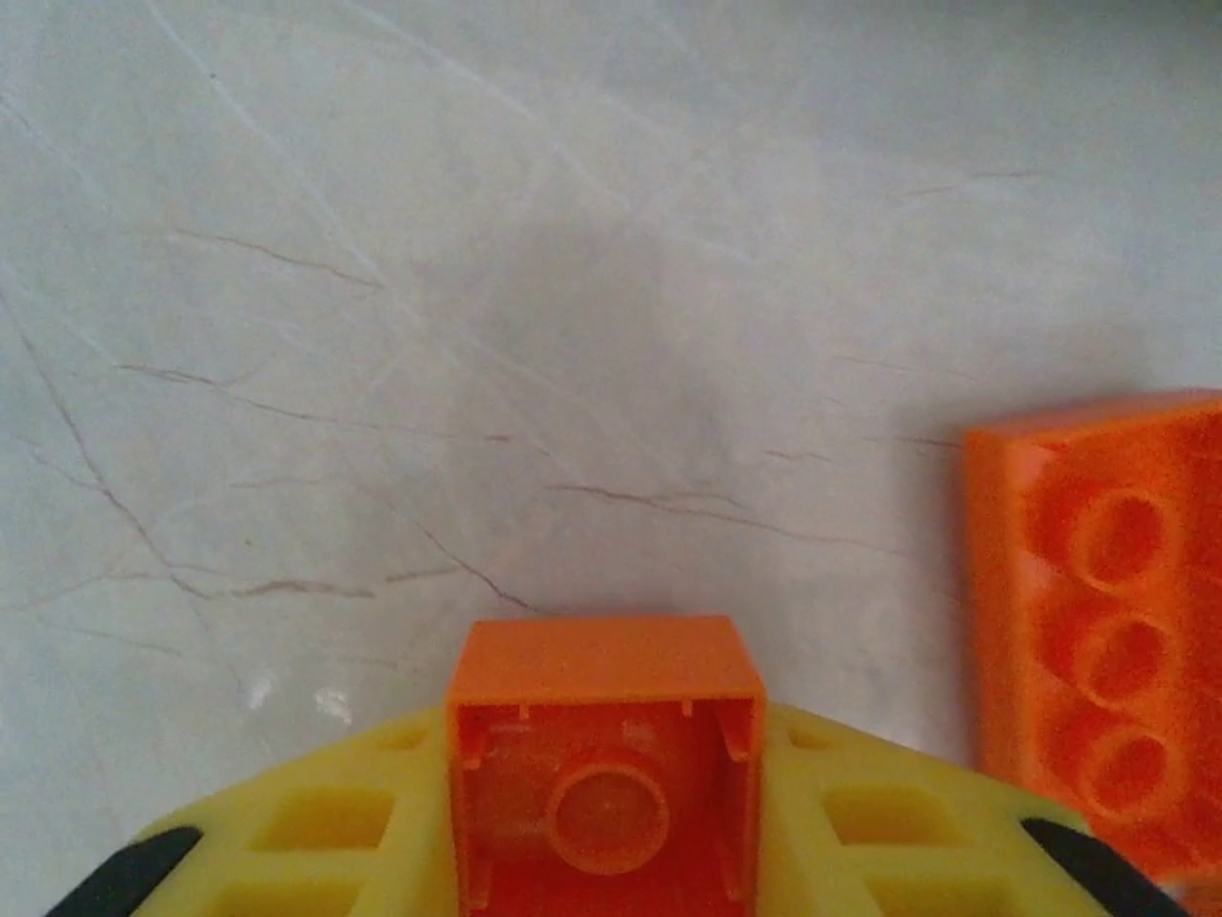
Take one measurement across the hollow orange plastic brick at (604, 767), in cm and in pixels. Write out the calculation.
Physical size ≈ 3.0 cm
Edges: (451, 767), (758, 767)
Apparent size = 758 - 451 = 307 px
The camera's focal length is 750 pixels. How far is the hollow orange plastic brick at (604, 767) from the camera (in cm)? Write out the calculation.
Depth = focal length * physical size / apparent size = 750 * 3.0 / 307 = 7.3 cm
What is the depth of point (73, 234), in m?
0.085
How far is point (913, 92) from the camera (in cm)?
9.0
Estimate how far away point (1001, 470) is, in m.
0.087
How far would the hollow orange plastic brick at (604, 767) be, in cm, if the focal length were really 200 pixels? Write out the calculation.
Depth = focal length * physical size / apparent size = 200 * 3.0 / 307 = 2.0 cm
